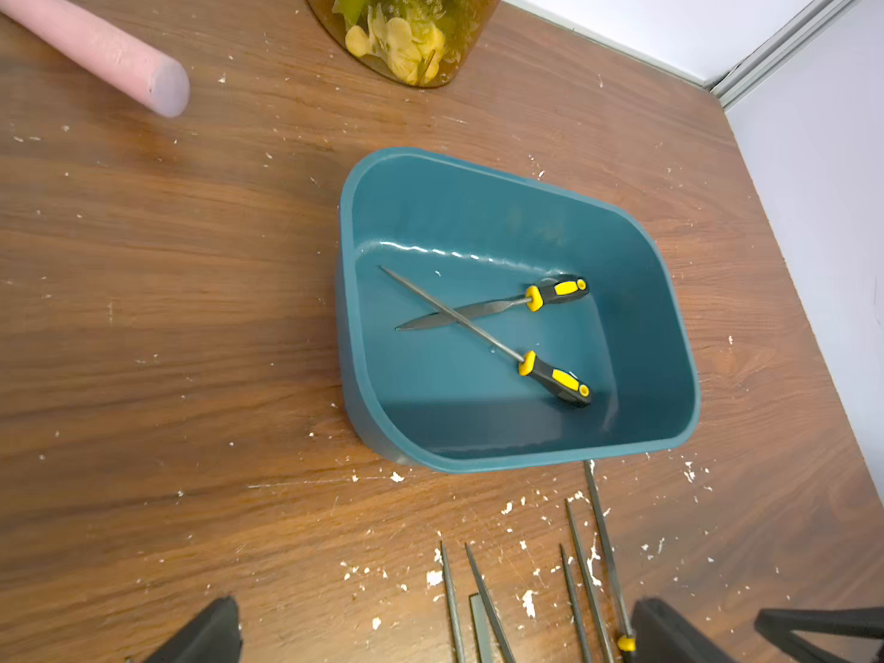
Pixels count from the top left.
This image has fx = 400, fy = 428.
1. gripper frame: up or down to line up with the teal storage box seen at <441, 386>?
down
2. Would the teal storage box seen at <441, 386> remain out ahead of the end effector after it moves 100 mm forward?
yes
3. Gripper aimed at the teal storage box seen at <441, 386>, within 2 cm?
no
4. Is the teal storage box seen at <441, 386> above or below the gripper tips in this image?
above
